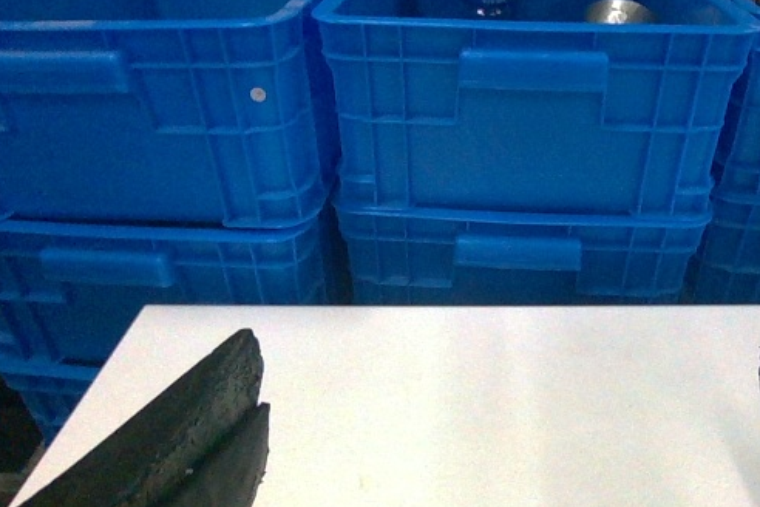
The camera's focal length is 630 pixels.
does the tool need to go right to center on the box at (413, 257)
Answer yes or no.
no
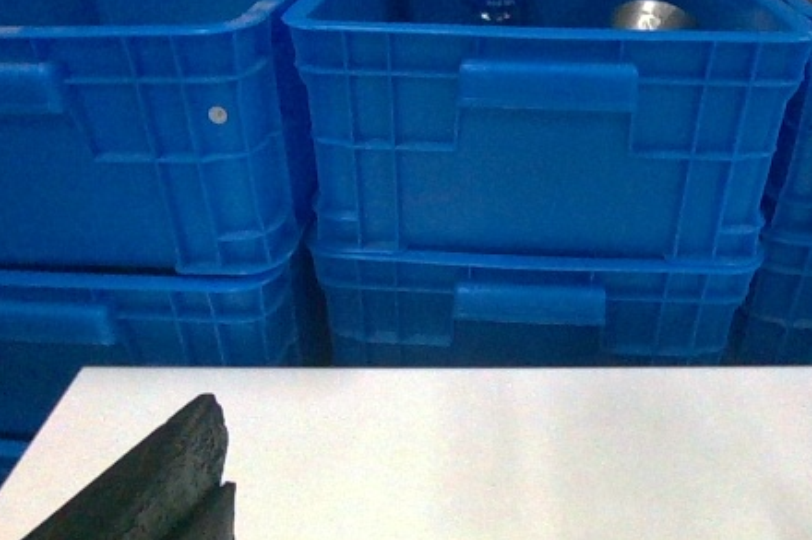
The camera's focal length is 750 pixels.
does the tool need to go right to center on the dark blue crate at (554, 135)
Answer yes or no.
yes
